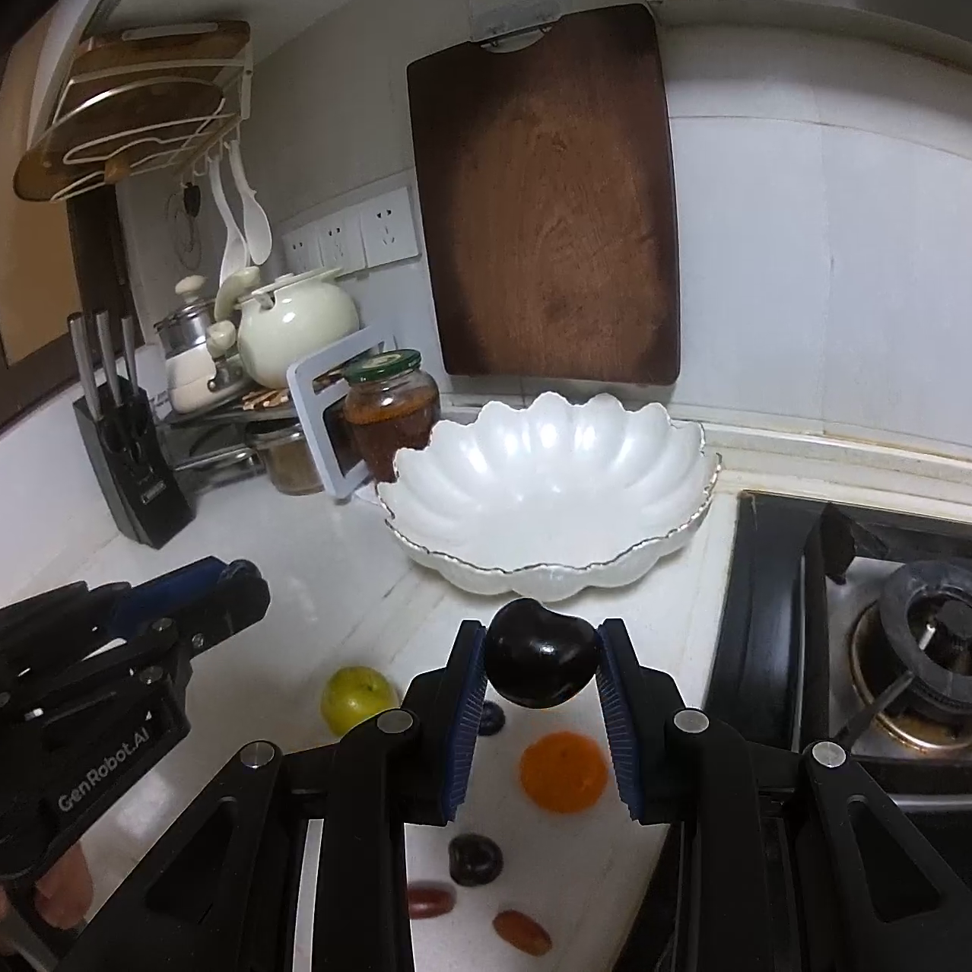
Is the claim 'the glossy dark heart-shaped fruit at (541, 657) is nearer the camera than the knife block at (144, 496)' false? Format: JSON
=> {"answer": "no"}
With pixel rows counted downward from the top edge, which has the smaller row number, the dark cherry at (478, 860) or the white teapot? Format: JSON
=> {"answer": "the white teapot"}
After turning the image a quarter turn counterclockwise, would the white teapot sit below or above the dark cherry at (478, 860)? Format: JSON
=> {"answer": "below"}
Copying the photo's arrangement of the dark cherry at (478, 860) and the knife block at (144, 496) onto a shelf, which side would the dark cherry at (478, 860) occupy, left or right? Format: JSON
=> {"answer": "right"}
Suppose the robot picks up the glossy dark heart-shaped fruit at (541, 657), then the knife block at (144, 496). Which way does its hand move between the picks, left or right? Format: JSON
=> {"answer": "left"}
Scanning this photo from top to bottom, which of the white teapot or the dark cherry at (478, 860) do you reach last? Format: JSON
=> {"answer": "the dark cherry"}
